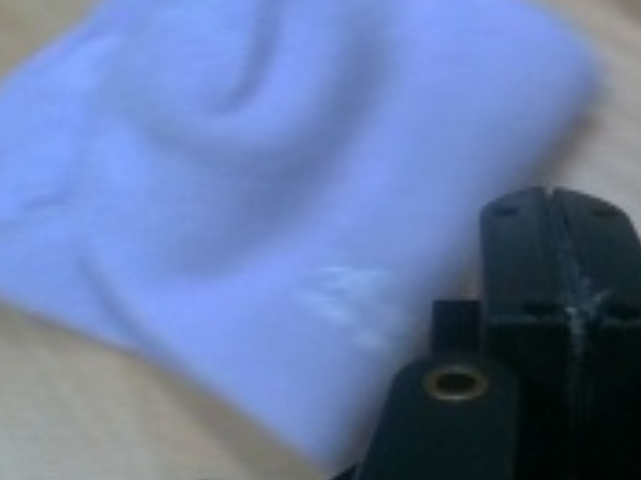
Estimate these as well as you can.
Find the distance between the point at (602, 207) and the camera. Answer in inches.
3.8in
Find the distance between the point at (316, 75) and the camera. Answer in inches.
5.6in
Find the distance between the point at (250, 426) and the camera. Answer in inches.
5.1in
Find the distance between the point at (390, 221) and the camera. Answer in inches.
5.1in
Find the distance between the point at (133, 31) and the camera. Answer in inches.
6.5in
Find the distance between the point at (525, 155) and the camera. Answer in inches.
5.4in
